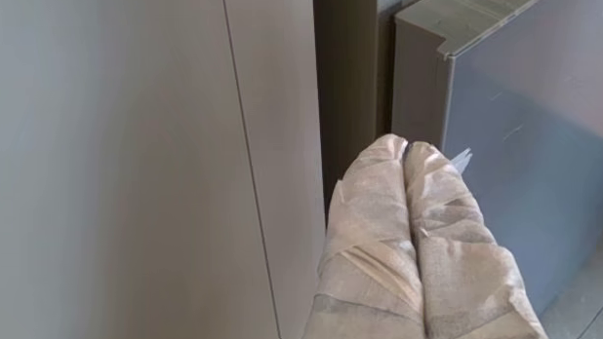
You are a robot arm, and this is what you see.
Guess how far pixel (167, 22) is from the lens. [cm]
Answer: roughly 33.1 cm
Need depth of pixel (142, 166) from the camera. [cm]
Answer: roughly 37.0 cm
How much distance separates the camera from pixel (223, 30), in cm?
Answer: roughly 36.0 cm
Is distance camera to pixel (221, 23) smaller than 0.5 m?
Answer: yes
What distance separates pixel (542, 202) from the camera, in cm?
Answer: roughly 70.7 cm
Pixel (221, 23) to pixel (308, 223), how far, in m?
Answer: roughly 0.224 m
